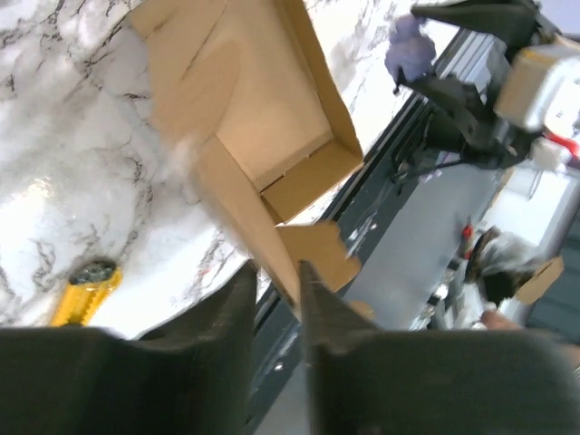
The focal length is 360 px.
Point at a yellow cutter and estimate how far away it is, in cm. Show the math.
Pixel: (91, 283)
Edge pixels: (68, 282), (98, 307)
Span in the image = sqrt((98 - 68)**2 + (307 - 282)**2) = 39 px
True span ~ 2.7 cm
Distance = focal length * true span / span in the image = 360 * 2.7 / 39 = 24.9 cm
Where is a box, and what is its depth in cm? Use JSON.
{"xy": [245, 90], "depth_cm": 28.5}
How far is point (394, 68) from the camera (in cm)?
32.7
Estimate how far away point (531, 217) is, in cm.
212.2
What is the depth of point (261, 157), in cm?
32.0
